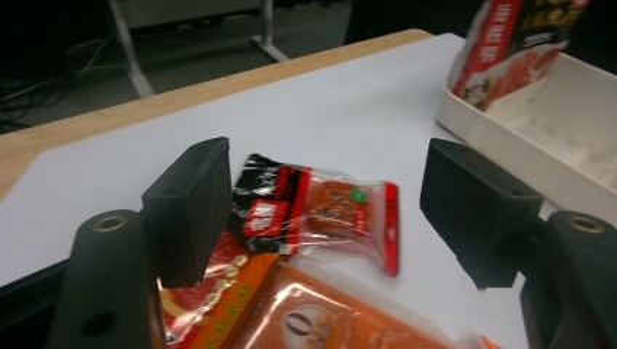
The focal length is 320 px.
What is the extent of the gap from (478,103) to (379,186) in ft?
0.569

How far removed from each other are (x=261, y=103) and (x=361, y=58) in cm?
22.0

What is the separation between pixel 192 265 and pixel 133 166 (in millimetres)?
283

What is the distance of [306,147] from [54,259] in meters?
0.247

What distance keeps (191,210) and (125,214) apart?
0.049 ft

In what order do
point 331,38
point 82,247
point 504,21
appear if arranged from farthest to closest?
point 331,38
point 504,21
point 82,247

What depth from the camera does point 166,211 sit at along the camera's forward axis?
0.071 meters

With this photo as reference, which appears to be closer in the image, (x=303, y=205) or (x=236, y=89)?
(x=303, y=205)

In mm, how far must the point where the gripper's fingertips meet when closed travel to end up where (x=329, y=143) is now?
266

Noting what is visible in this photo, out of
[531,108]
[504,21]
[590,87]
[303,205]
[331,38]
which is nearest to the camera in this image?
[303,205]

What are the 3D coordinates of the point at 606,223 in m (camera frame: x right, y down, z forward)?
(0.067, 0.011, 0.071)

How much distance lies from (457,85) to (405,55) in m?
0.221

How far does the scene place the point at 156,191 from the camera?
73 millimetres

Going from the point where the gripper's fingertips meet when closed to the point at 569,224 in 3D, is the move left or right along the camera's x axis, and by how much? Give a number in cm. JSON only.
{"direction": "right", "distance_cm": 5.4}

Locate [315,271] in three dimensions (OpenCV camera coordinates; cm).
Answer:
(0.5, 7.7, 25.3)

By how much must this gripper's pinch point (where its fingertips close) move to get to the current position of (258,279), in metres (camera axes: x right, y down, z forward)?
(-0.042, 0.082, 0.125)

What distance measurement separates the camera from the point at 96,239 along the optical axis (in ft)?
0.213

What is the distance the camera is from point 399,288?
252 millimetres

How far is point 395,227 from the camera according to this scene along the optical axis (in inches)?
11.09

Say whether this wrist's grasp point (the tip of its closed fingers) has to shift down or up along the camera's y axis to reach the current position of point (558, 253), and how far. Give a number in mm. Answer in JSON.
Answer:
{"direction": "down", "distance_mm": 21}

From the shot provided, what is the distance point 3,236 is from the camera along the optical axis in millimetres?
250

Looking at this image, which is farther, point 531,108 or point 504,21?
point 531,108

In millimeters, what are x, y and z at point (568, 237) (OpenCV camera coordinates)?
(54, 13, 65)

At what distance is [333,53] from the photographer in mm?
569

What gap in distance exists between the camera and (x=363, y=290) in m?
0.248

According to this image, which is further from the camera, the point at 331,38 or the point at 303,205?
the point at 331,38

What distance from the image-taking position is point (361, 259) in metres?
0.268
